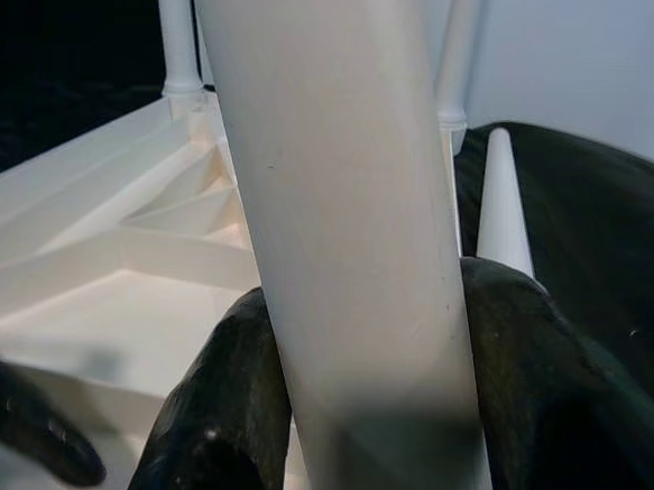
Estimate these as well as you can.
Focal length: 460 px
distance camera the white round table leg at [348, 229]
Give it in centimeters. 7
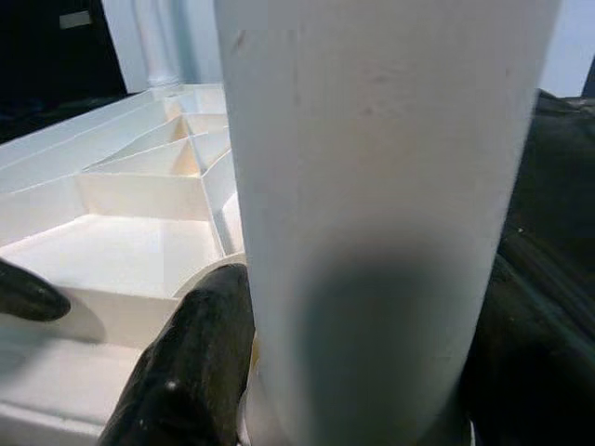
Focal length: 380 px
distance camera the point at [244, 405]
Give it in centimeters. 7
